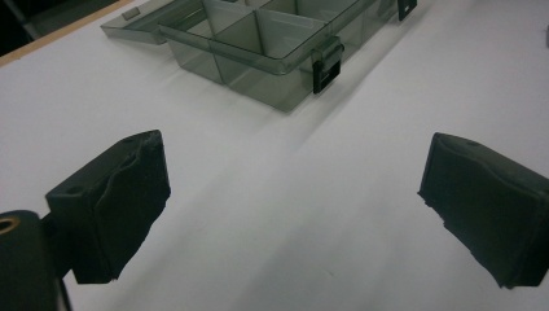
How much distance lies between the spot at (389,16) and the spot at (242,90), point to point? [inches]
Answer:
About 5.9 inches
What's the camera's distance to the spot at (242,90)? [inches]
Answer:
About 8.1 inches
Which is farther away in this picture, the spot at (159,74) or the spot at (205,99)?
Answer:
The spot at (159,74)
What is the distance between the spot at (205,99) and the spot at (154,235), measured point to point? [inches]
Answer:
About 4.4 inches
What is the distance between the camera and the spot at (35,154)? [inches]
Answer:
About 7.9 inches
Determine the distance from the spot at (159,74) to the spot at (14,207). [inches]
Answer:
About 5.6 inches
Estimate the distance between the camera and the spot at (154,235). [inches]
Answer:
About 5.7 inches
